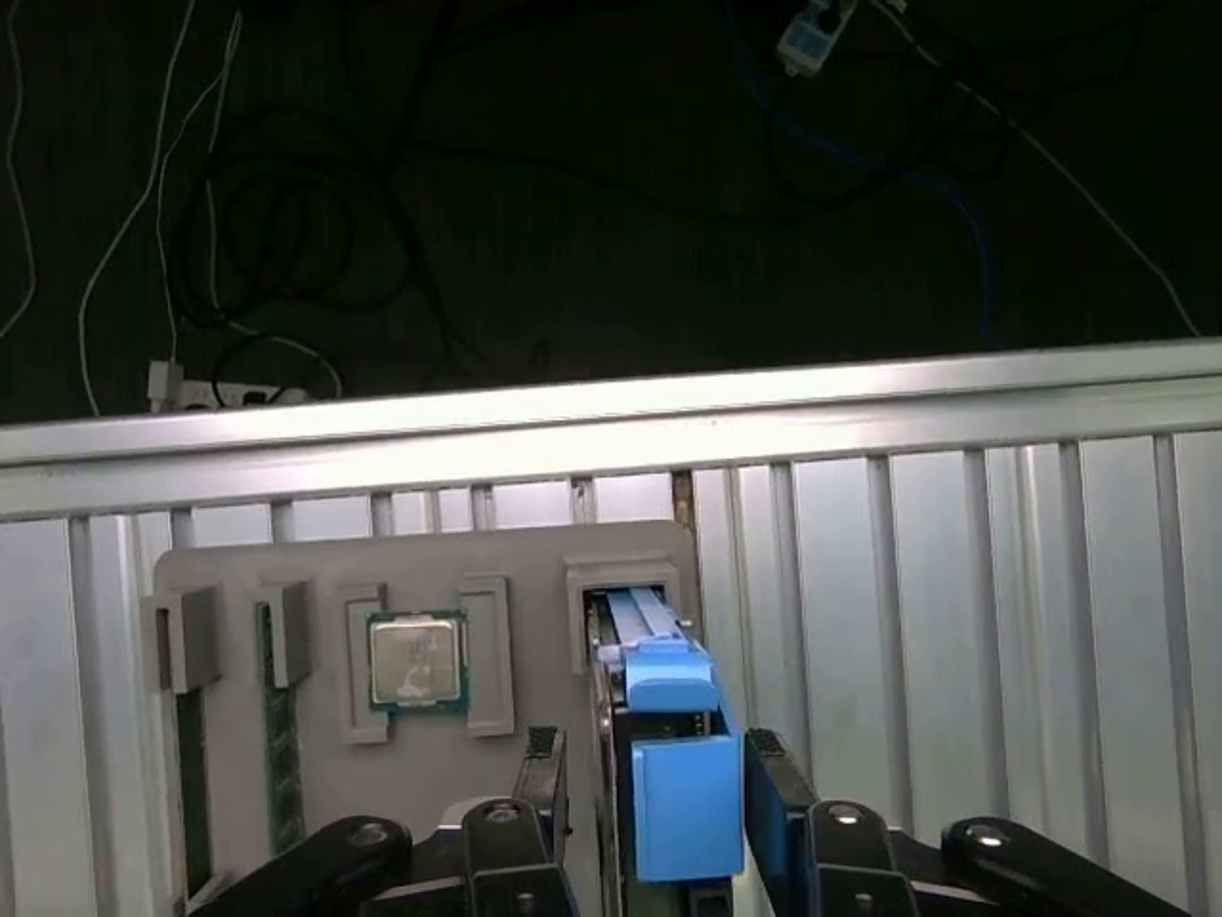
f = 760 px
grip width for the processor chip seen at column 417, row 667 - 3.4 centimetres
